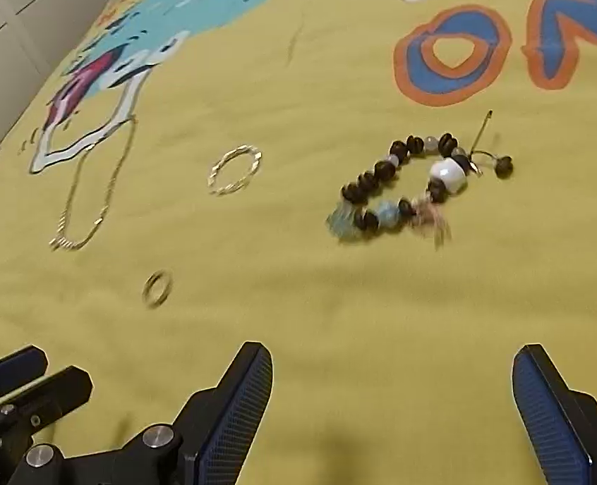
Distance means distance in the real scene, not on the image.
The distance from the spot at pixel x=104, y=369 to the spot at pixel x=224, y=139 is 17.1 centimeters.
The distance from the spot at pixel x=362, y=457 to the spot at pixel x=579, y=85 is 21.9 centimeters.
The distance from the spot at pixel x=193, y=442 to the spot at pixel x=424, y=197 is 15.2 centimeters.
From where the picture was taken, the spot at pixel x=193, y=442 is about 7.8 centimeters away.
